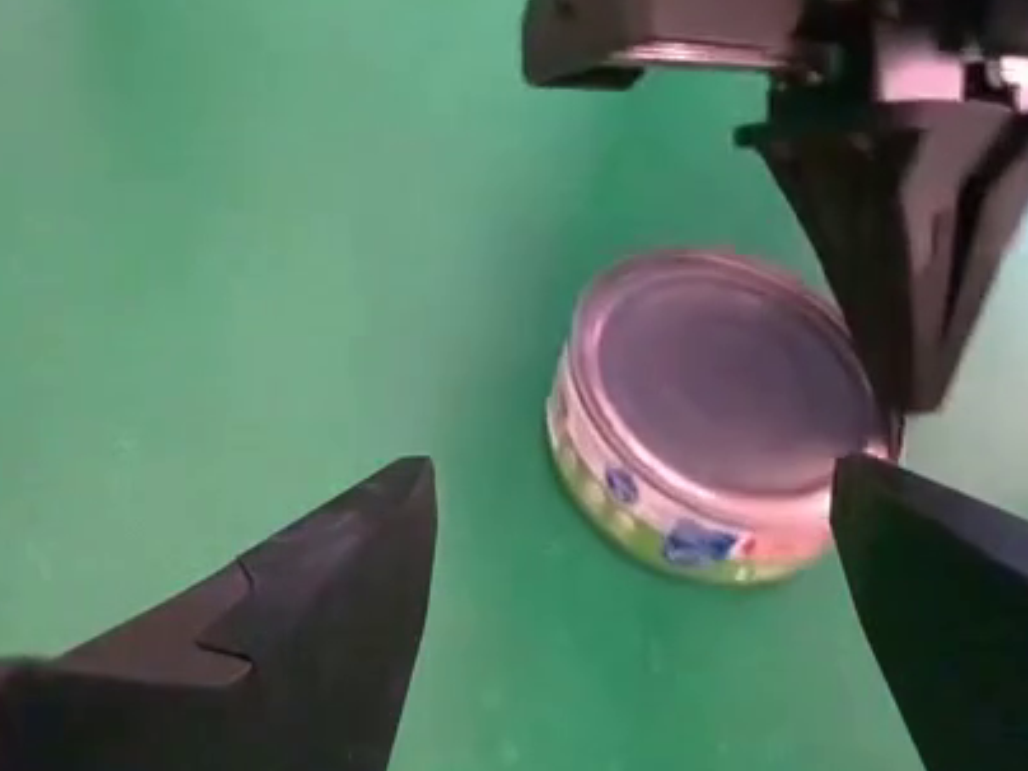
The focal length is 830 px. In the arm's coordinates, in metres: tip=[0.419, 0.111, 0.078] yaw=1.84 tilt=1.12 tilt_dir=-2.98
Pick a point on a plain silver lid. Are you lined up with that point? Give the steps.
Plain silver lid: at (718, 433)
Where the gripper would land, going straight down: (523, 715)
Gap right in the image ~ 0.036 m
Gap up in the image ~ 0.052 m
Image right, in the arm's axes = (cos(yaw), sin(yaw)) = (cos(1.84), sin(1.84)) = (-0.266, 0.964)
Image up, in the arm's axes = (-sin(yaw), cos(yaw)) = (-0.964, -0.266)
Move = gap right * image right + gap up * image up = 0.036 * (-0.266, 0.964) + 0.052 * (-0.964, -0.266) = (-0.060, 0.021) m
Goal = tip + move = (0.419, 0.111) + (-0.060, 0.021) = (0.359, 0.132) m
Distance to move = sqrt((-0.060)**2 + 0.021**2) = 0.064 m
Lined up (within 0.02 m)? 0.064 >= 0.02, so no
